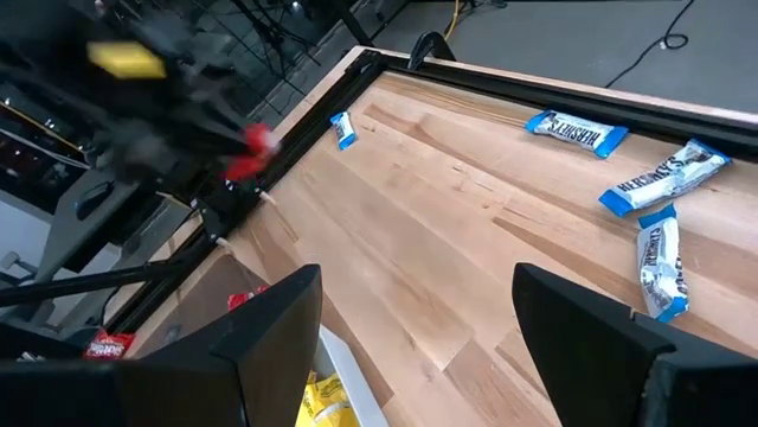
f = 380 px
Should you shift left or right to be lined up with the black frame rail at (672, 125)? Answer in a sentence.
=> The black frame rail at (672, 125) lies to the gripper's right.
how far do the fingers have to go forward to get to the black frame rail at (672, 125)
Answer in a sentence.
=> Looking down the gripper's axis, the fingertips are behind the black frame rail at (672, 125) by 22.5 centimeters.
